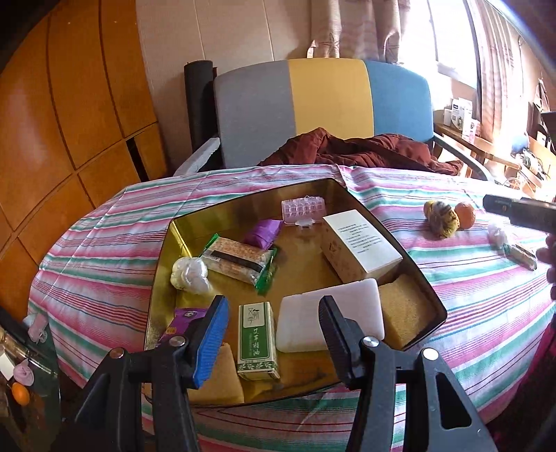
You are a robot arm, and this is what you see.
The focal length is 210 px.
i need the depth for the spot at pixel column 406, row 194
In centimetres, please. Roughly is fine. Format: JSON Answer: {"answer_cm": 37}
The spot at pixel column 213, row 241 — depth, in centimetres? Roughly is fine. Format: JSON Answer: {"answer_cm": 31}
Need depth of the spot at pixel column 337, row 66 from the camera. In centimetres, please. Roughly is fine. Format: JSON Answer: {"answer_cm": 71}
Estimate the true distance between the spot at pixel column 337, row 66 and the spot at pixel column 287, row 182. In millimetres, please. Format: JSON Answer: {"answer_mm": 782}
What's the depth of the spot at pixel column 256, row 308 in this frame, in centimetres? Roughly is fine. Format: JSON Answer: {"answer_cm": 19}
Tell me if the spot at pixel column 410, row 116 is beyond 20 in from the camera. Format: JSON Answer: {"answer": true}
